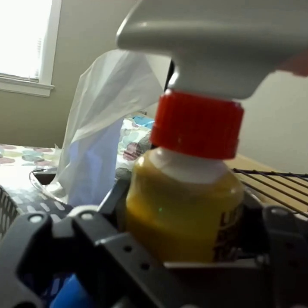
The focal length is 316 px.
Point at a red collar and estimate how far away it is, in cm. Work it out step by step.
Pixel: (196, 125)
Opposite edges: (155, 119), (238, 133)
Size in the image = sqrt((238 - 155)^2 + (133 - 119)^2) = 84 px
Physical size ≈ 3.2 cm
Depth = focal length * physical size / size in the image = 316 * 3.2 / 84 = 12.0 cm
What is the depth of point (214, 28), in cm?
10.5
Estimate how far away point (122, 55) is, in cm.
23.6
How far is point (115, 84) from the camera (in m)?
0.228
